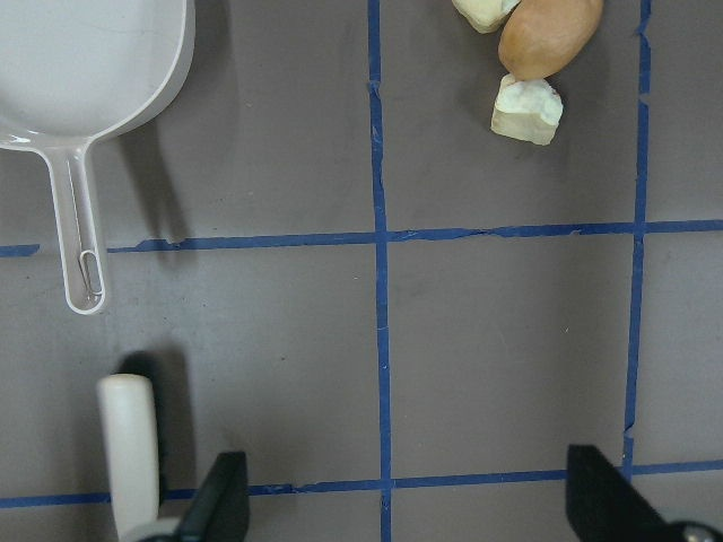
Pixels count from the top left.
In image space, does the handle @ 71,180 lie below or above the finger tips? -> above
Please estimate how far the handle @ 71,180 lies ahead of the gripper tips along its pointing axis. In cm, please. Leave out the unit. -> 24.6
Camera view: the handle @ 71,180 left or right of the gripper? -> left
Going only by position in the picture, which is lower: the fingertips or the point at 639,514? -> the point at 639,514
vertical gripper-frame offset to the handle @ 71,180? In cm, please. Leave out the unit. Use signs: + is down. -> -10.0
